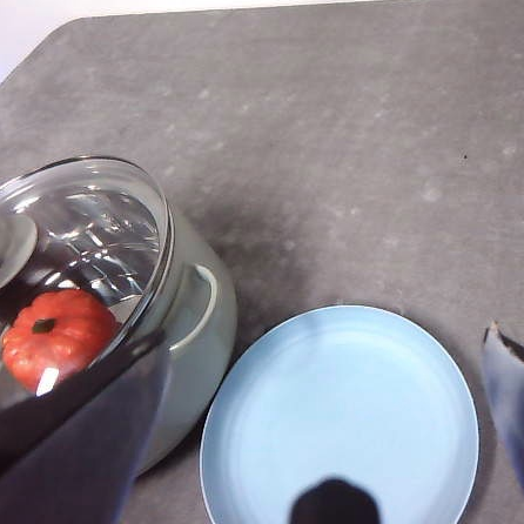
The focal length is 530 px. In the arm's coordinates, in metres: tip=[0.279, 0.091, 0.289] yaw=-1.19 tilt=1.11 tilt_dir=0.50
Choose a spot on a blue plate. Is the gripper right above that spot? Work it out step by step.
Blue plate: at (347, 394)
Going straight down, the gripper lands: below the picture
Error right in the picture ≈ -0.042 m
Error up in the picture ≈ 0.114 m
Picture right, in the arm's axes = (cos(yaw), sin(yaw)) = (cos(-1.19), sin(-1.19)) = (0.372, -0.928)
Picture up, in the arm's axes = (-sin(yaw), cos(yaw)) = (0.928, 0.372)
Move = error right × picture right + error up × picture up = -0.042 × (0.372, -0.928) + 0.114 × (0.928, 0.372) = (0.090, 0.081) m
New position = tip + move = (0.279, 0.091) + (0.090, 0.081) = (0.369, 0.172) m
Length of the move = √(0.090² + 0.081²) = 0.121 m
Lined up (within 0.02 m)? 0.121 ≥ 0.02, so no
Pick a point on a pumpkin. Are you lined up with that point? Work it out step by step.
Pumpkin: at (60, 333)
Going straight down, the gripper lands: below the picture
Error right in the picture ≈ -0.233 m
Error up in the picture ≈ 0.133 m
Picture right, in the arm's axes = (cos(yaw), sin(yaw)) = (cos(-1.19), sin(-1.19)) = (0.372, -0.928)
Picture up, in the arm's axes = (-sin(yaw), cos(yaw)) = (0.928, 0.372)
Move = error right × picture right + error up × picture up = -0.233 × (0.372, -0.928) + 0.133 × (0.928, 0.372) = (0.037, 0.266) m
New position = tip + move = (0.279, 0.091) + (0.037, 0.266) = (0.316, 0.357) m
Length of the move = √(0.037² + 0.266²) = 0.269 m
Lined up (within 0.02 m)? 0.269 ≥ 0.02, so no
